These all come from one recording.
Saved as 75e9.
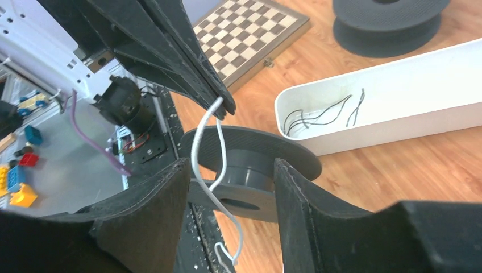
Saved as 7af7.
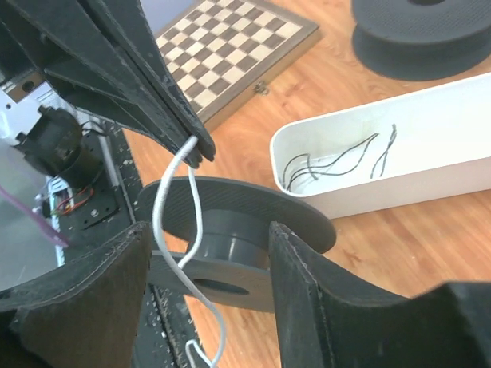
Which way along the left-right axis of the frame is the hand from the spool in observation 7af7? left
